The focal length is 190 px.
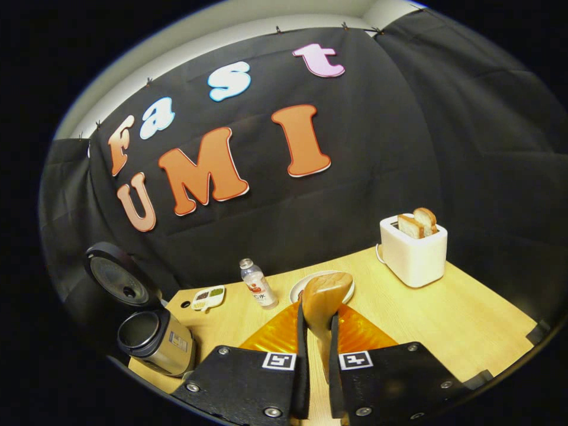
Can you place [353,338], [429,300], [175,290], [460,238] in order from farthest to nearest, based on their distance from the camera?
[175,290]
[460,238]
[429,300]
[353,338]

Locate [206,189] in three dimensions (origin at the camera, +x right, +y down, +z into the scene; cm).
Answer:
(-31.9, -10.7, 71.4)

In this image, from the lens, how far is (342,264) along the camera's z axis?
2.135ft

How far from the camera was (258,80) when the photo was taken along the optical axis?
588mm

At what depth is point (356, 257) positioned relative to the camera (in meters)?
0.657

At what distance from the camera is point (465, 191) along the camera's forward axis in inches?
18.51

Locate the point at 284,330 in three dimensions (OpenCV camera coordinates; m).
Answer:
(-0.003, 0.071, 0.083)

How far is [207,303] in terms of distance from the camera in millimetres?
613

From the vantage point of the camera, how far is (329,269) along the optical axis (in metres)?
0.649

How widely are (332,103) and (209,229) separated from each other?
76.4 cm

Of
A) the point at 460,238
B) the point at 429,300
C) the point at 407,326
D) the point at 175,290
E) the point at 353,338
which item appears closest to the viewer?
the point at 353,338

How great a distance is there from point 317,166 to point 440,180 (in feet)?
1.808

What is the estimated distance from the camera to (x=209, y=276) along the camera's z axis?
32.61 inches

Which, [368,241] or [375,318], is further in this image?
[368,241]

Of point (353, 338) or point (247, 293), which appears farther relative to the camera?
point (247, 293)

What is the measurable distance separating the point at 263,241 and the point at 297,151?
1.373 ft

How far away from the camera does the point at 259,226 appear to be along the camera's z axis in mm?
744

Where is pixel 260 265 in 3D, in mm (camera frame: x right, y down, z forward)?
(-108, 260, 791)

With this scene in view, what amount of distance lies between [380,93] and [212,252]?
3.519 feet

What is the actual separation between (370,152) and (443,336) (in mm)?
712

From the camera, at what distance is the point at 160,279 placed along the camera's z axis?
0.917 metres

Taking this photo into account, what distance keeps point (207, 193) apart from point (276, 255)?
0.406 metres

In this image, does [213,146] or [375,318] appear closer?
[375,318]
